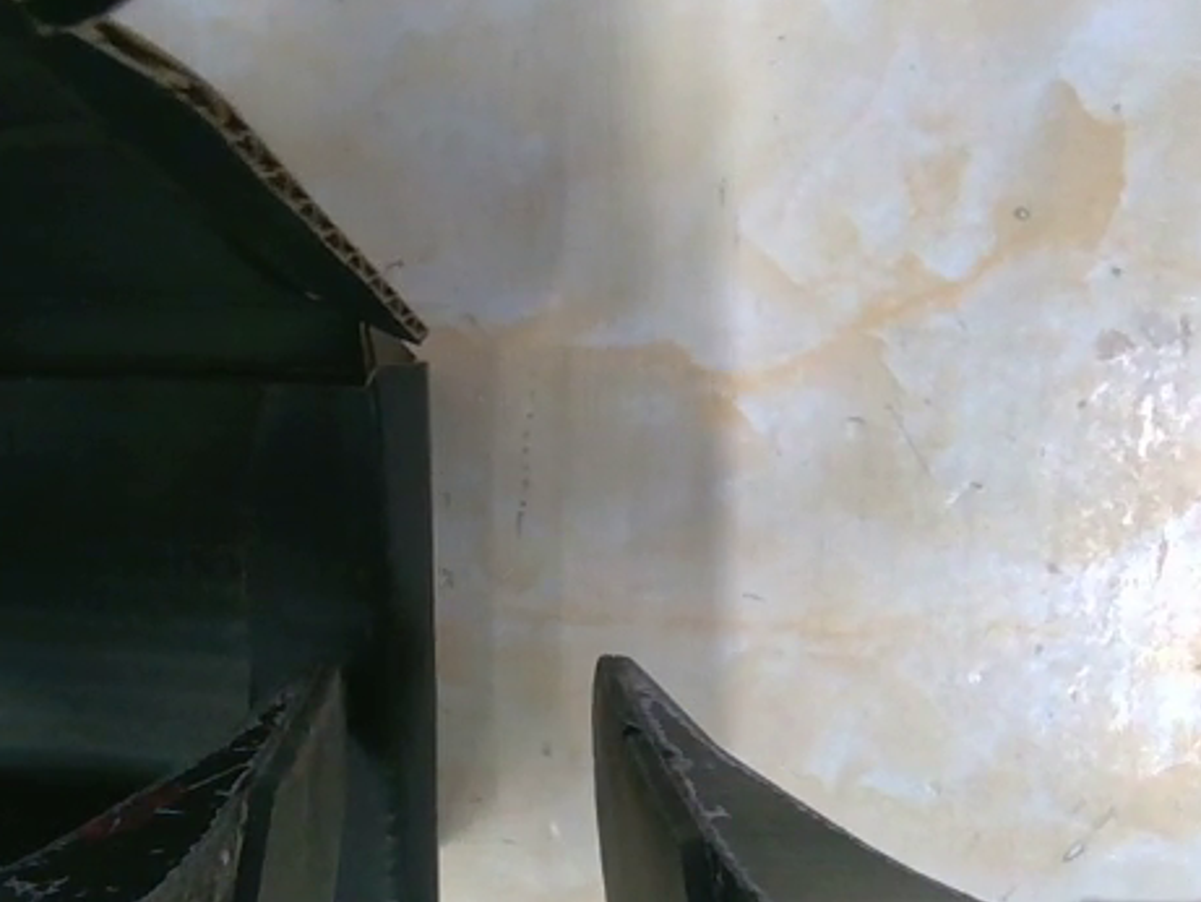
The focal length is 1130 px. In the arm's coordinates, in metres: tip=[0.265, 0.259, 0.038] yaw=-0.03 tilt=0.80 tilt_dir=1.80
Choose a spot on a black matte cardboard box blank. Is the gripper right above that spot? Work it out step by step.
Black matte cardboard box blank: pixel (1, 374)
Going straight down, the gripper lands at: (517, 643)
Gap right in the picture ≈ -0.081 m
Gap up in the picture ≈ 0.041 m
Picture right, in the arm's axes = (cos(yaw), sin(yaw)) = (cos(-0.03), sin(-0.03)) = (1.000, -0.030)
Picture up, in the arm's axes = (-sin(yaw), cos(yaw)) = (0.030, 1.000)
Move = gap right × picture right + gap up × picture up = -0.081 × (1.000, -0.030) + 0.041 × (0.030, 1.000) = (-0.080, 0.043) m
Goal = tip + move = (0.265, 0.259) + (-0.080, 0.043) = (0.185, 0.302) m
Distance to move = √((-0.080)² + 0.043²) = 0.091 m
Lined up (within 0.02 m)? 0.091 ≥ 0.02, so no
